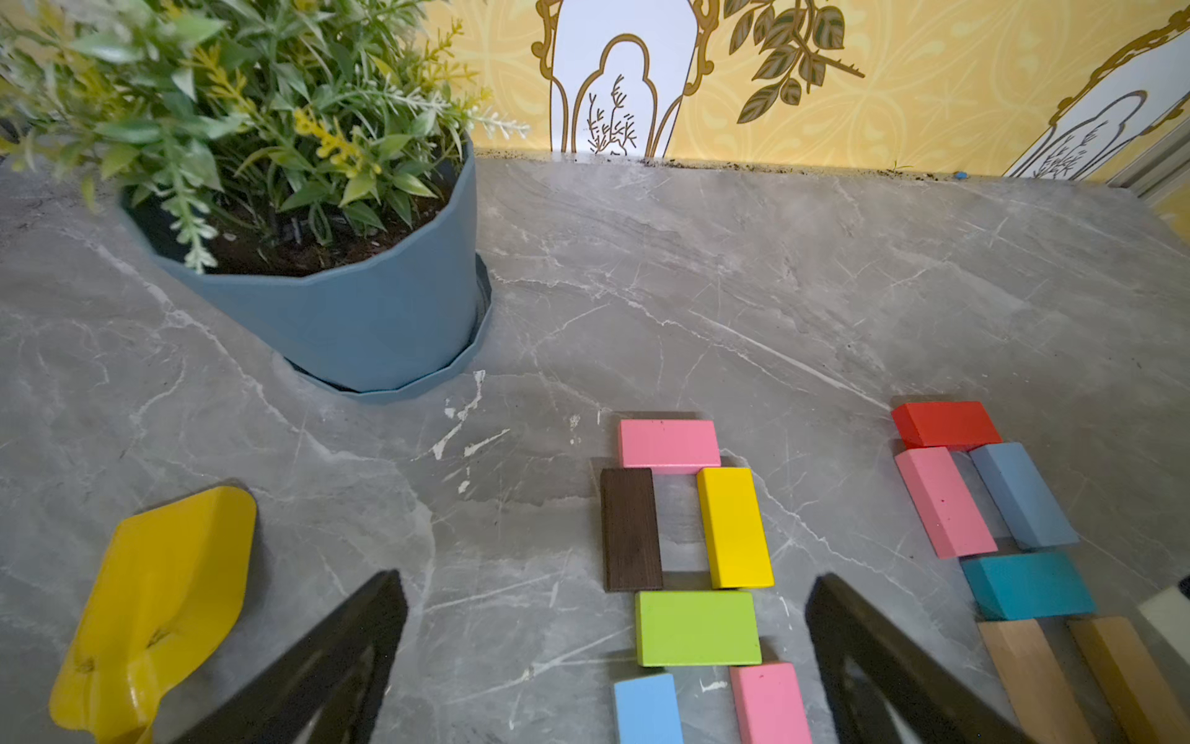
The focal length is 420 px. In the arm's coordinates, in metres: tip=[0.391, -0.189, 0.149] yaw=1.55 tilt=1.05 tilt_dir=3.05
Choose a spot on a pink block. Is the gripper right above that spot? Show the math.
Pink block: pixel (956, 528)
Going straight down, the gripper lands at: (564, 623)
Error right in the image ≈ 0.235 m
Error up in the image ≈ 0.047 m
Image right, in the arm's axes = (cos(yaw), sin(yaw)) = (cos(1.55), sin(1.55)) = (0.021, 1.000)
Image up, in the arm's axes = (-sin(yaw), cos(yaw)) = (-1.000, 0.021)
Move = error right × image right + error up × image up = 0.235 × (0.021, 1.000) + 0.047 × (-1.000, 0.021) = (-0.042, 0.236) m
Goal = tip + move = (0.391, -0.189) + (-0.042, 0.236) = (0.349, 0.047) m
Distance to move = √((-0.042)² + 0.236²) = 0.240 m
Lined up (within 0.02 m)? 0.240 ≥ 0.02, so no
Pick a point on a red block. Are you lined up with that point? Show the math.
Red block: pixel (952, 425)
Going straight down, the gripper lands at: (564, 623)
Error right in the image ≈ 0.260 m
Error up in the image ≈ 0.110 m
Image right, in the arm's axes = (cos(yaw), sin(yaw)) = (cos(1.55), sin(1.55)) = (0.021, 1.000)
Image up, in the arm's axes = (-sin(yaw), cos(yaw)) = (-1.000, 0.021)
Move = error right × image right + error up × image up = 0.260 × (0.021, 1.000) + 0.110 × (-1.000, 0.021) = (-0.105, 0.262) m
Goal = tip + move = (0.391, -0.189) + (-0.105, 0.262) = (0.286, 0.073) m
Distance to move = √((-0.105)² + 0.262²) = 0.282 m
Lined up (within 0.02 m)? 0.282 ≥ 0.02, so no
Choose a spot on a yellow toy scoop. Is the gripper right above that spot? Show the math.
Yellow toy scoop: pixel (167, 593)
Going straight down, the gripper lands at: (564, 623)
Error right in the image ≈ -0.174 m
Error up in the image ≈ 0.009 m
Image right, in the arm's axes = (cos(yaw), sin(yaw)) = (cos(1.55), sin(1.55)) = (0.021, 1.000)
Image up, in the arm's axes = (-sin(yaw), cos(yaw)) = (-1.000, 0.021)
Move = error right × image right + error up × image up = -0.174 × (0.021, 1.000) + 0.009 × (-1.000, 0.021) = (-0.013, -0.174) m
Goal = tip + move = (0.391, -0.189) + (-0.013, -0.174) = (0.378, -0.363) m
Distance to move = √((-0.013)² + (-0.174)²) = 0.174 m
Lined up (within 0.02 m)? 0.174 ≥ 0.02, so no
